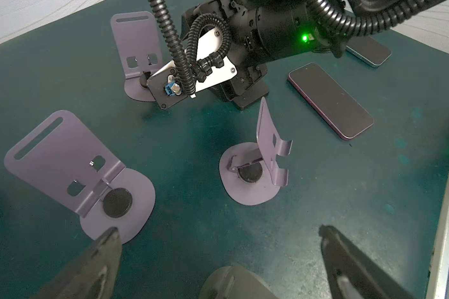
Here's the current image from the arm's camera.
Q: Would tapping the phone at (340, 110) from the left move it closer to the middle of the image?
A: No.
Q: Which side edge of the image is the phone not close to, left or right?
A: Left.
